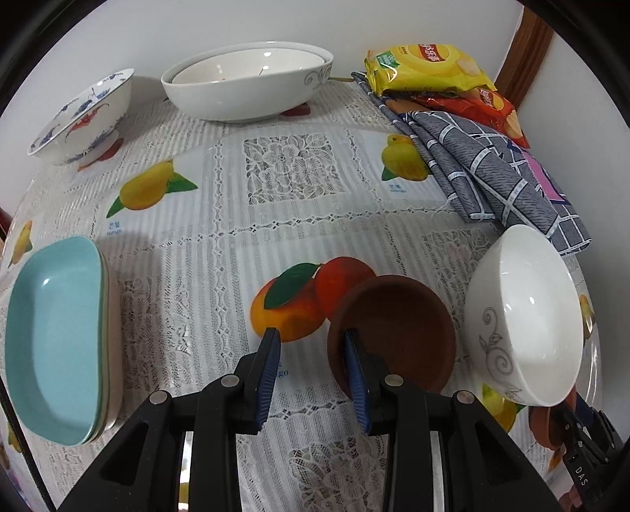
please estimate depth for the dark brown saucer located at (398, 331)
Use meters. Estimated at 0.130 m.
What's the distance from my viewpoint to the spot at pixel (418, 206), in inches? I'd say 7.3 in.
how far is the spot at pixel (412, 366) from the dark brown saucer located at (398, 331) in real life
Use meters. Best guess: 0.022 m.
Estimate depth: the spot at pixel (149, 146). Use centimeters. About 19.8 cm from the camera.
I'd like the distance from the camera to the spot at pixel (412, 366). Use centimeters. It's about 12.1 cm away.
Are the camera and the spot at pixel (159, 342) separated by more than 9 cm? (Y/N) Y
